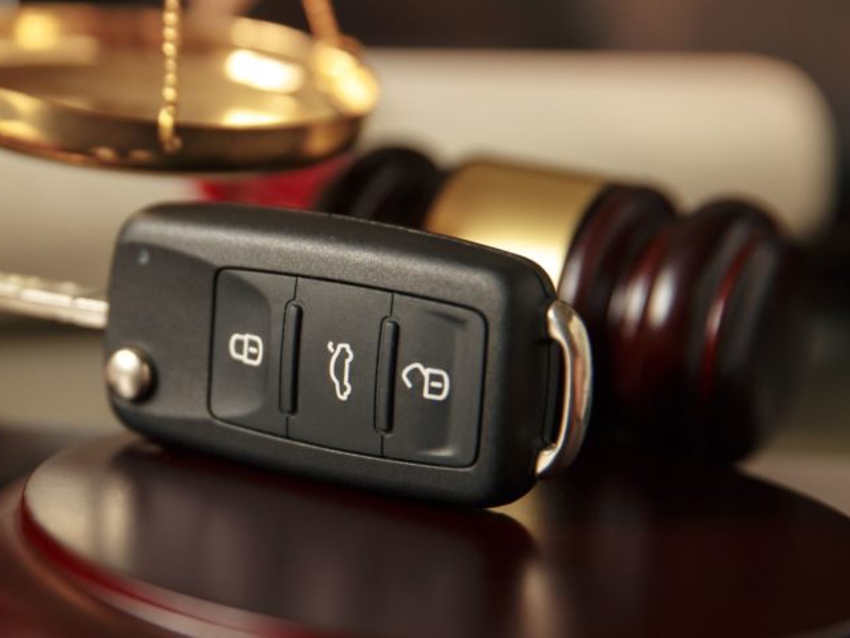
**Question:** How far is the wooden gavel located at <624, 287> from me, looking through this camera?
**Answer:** 43.6 centimeters

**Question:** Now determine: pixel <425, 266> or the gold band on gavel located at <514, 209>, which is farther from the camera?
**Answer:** the gold band on gavel located at <514, 209>

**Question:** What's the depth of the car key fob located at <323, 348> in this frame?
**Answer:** 39.3 centimeters

